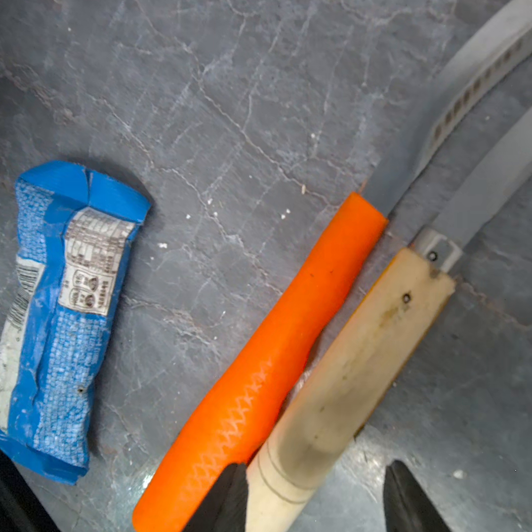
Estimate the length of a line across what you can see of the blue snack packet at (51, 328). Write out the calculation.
Physical span ≈ 13.2 cm
Edge pixels: (19, 463), (89, 169)
Apparent span = √((89 − 19)² + (463 − 169)²) = 302 px
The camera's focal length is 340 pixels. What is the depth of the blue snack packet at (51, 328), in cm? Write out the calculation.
Depth = focal length × physical span / apparent span = 340 × 13.2 / 302 = 14.9 cm
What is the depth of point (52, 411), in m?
0.148
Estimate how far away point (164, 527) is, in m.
0.126
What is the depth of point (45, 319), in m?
0.144
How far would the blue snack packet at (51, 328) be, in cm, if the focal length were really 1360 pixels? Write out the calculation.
Depth = focal length × physical span / apparent span = 1360 × 13.2 / 302 = 59.4 cm
